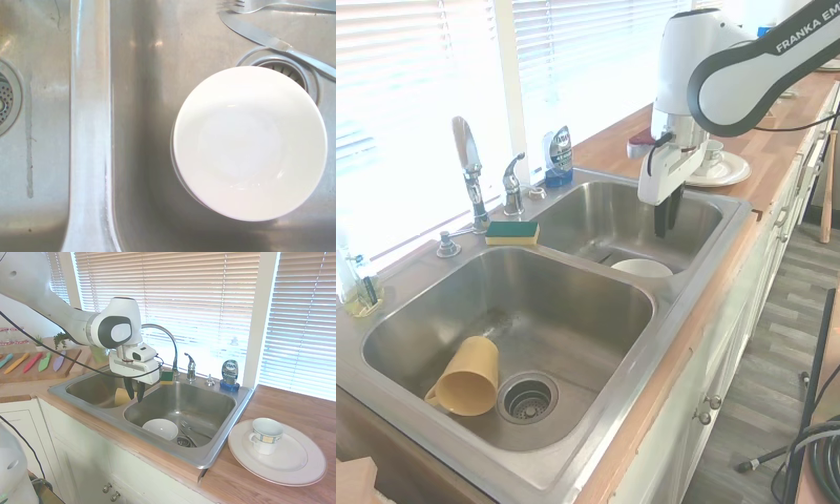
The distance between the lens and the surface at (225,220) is 0.385 meters.
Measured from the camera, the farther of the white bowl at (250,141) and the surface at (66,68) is the surface at (66,68).
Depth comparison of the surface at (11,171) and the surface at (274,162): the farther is the surface at (11,171).
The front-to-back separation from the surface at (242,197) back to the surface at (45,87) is 0.088 meters.
